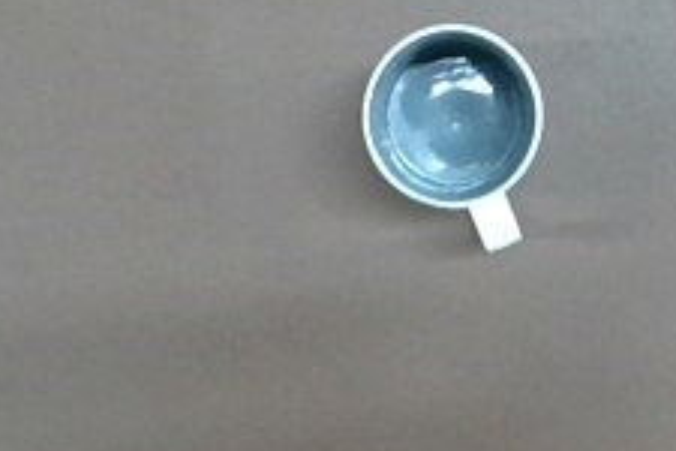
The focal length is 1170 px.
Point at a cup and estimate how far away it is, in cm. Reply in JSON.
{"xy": [455, 118], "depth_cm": 58.1}
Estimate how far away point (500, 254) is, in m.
0.610
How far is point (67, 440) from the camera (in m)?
0.627
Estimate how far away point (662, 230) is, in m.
0.606
